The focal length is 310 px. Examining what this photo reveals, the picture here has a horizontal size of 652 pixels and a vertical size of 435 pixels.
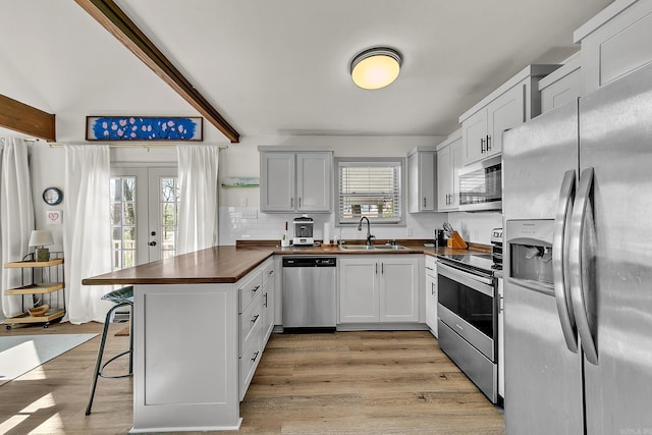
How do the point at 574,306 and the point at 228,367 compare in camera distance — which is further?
the point at 228,367

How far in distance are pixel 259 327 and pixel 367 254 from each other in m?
1.42

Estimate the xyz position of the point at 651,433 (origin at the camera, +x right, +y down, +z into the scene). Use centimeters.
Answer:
(93, 62, 88)

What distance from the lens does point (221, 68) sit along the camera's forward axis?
2.53 metres

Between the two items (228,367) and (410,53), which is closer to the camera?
(228,367)

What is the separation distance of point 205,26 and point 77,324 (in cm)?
378

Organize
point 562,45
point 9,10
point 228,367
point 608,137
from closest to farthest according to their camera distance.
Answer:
point 608,137 < point 228,367 < point 562,45 < point 9,10

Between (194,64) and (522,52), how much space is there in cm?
251

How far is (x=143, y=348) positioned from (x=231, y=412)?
25.2 inches

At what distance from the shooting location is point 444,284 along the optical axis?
110 inches

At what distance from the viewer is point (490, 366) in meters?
2.05

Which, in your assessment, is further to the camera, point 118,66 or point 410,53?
point 118,66

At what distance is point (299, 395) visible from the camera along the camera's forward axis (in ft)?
7.15

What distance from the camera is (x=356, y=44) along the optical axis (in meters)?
2.26

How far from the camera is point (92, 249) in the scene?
3.82 m

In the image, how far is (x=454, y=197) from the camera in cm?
329

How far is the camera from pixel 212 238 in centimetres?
387

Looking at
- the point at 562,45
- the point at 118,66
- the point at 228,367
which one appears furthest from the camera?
the point at 118,66

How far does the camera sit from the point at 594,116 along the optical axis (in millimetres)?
1051

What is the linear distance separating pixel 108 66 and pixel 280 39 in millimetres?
2247

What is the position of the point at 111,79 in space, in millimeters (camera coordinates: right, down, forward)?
(-2393, -1534, 3434)

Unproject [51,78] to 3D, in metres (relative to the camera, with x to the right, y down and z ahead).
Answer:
(-3.07, -1.55, 3.44)

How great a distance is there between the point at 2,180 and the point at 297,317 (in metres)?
4.01
